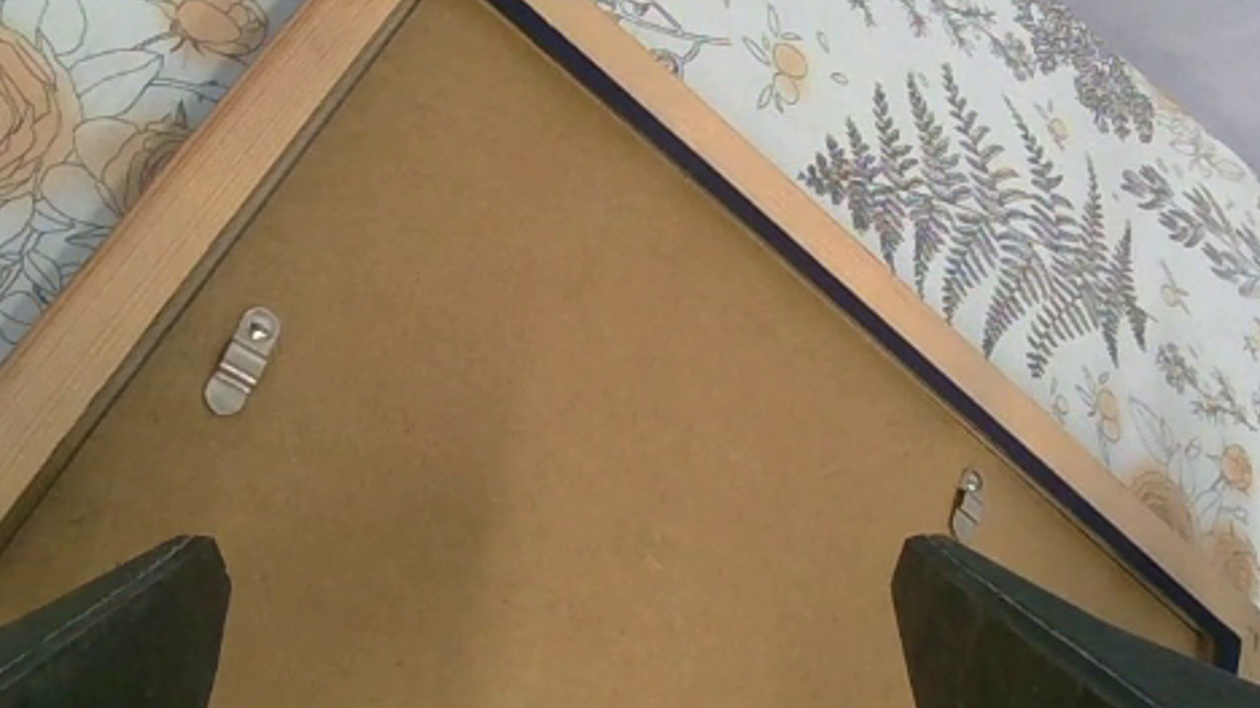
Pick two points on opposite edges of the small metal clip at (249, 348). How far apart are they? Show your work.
Real size ≈ 2.3 cm
Opposite edges: (217, 413), (269, 309)
Size in pixels = √((269 − 217)² + (413 − 309)²) = 116 px
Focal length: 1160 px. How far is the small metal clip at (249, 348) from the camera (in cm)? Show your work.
Depth = focal length × real size / size in pixels = 1160 × 2.3 / 116 = 23.0 cm
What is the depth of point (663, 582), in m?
0.256
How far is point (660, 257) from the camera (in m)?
0.280
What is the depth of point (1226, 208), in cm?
45.2
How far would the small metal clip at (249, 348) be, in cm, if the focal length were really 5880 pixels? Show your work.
Depth = focal length × real size / size in pixels = 5880 × 2.3 / 116 = 116.6 cm
